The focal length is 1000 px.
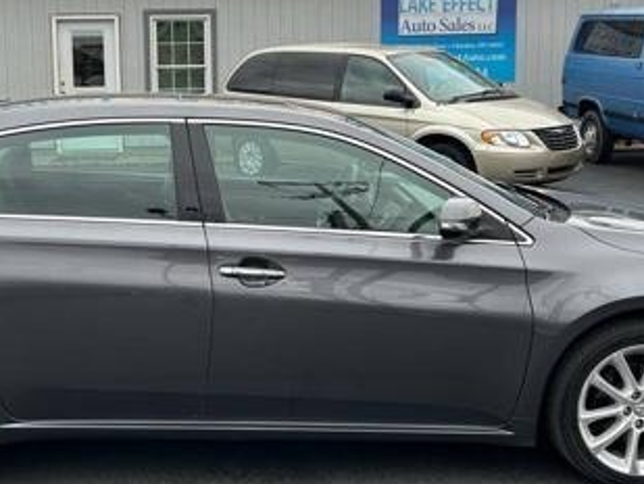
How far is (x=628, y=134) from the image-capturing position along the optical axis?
13737 mm

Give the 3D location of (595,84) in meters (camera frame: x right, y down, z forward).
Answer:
(3.76, -2.19, 14.20)

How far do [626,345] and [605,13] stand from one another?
36.7 feet

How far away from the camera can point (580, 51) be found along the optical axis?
14619 mm

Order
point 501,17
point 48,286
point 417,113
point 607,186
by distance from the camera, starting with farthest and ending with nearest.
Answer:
1. point 501,17
2. point 607,186
3. point 417,113
4. point 48,286

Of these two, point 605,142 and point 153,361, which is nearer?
point 153,361

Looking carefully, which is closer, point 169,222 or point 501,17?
point 169,222

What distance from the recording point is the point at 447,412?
3.92 meters

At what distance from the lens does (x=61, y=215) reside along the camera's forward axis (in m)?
3.77

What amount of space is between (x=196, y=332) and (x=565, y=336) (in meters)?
1.39

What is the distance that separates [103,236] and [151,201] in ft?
0.78

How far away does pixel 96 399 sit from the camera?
3780 millimetres

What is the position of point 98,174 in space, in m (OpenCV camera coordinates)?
(-0.88, -0.26, 3.84)

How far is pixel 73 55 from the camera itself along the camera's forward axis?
15.3 metres

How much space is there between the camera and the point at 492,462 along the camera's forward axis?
14.0ft

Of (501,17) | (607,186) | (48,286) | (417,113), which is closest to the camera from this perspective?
(48,286)

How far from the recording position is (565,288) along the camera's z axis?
3891mm

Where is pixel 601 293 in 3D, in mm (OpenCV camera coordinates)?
(1040, 187, 3898)

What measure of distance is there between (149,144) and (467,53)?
1292 cm

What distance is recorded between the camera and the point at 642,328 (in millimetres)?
3972

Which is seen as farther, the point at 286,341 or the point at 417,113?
the point at 417,113

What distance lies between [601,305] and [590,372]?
0.88 feet

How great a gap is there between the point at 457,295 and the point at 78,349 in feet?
4.73
